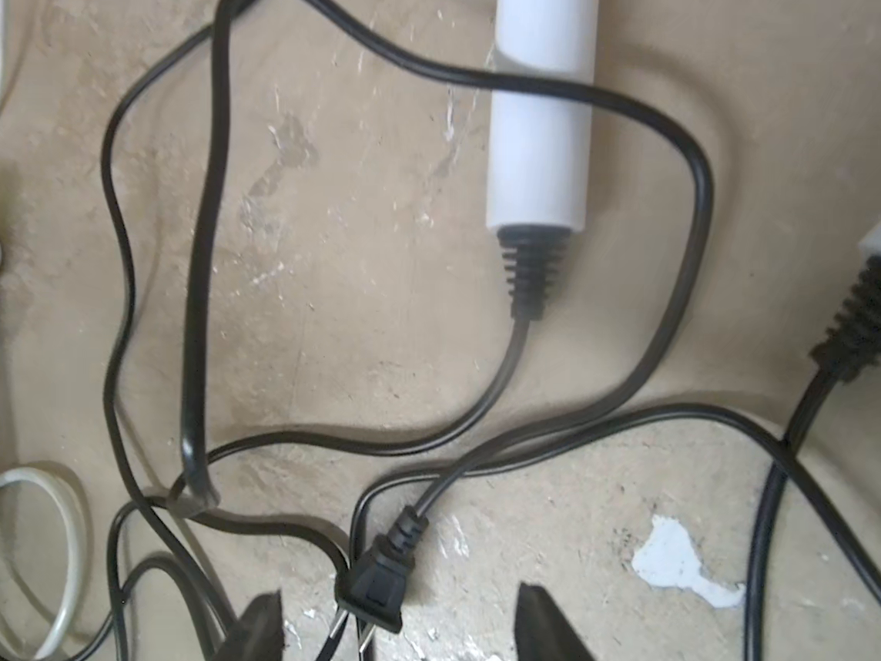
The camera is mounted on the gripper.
(1) How far must the arm move sideways so the gripper is aligned with the plug at (x=379, y=582) (centimetres)?
Solution: left: 0.7 cm
(2) How far is it, along the gripper's heading, from the fingertips to the plug at (x=379, y=582)?
(1) 2.5 cm (2) 7.2 cm (3) 4.2 cm
Solution: 2
